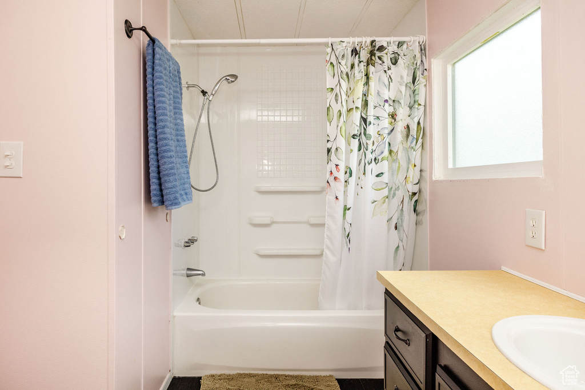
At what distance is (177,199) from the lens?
4.43 ft

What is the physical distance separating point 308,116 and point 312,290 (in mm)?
1272

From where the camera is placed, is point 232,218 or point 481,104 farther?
point 232,218

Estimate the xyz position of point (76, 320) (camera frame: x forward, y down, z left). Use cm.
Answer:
(110, 44, 76)

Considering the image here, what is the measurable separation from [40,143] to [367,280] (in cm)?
159

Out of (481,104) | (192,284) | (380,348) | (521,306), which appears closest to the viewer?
(521,306)

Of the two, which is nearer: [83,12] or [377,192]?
[83,12]

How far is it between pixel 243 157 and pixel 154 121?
1.00m

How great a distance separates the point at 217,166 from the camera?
7.23ft

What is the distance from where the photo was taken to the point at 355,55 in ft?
5.60

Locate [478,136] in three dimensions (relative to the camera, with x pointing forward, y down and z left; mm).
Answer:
(1399, -264, -835)

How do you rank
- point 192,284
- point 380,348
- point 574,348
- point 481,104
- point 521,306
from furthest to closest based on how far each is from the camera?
point 192,284, point 380,348, point 481,104, point 521,306, point 574,348

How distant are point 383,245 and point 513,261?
69cm

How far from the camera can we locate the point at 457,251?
57.4 inches

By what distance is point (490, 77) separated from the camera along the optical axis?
131 cm

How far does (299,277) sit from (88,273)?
4.94 feet

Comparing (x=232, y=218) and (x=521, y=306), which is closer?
(x=521, y=306)

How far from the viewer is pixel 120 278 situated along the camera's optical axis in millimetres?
1144

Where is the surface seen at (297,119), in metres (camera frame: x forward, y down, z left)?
(2.27, -0.55, -0.04)

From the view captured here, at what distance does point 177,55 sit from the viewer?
1.79 metres

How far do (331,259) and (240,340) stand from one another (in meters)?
0.65

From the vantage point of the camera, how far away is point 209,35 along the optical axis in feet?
7.17

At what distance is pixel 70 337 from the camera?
1107 mm
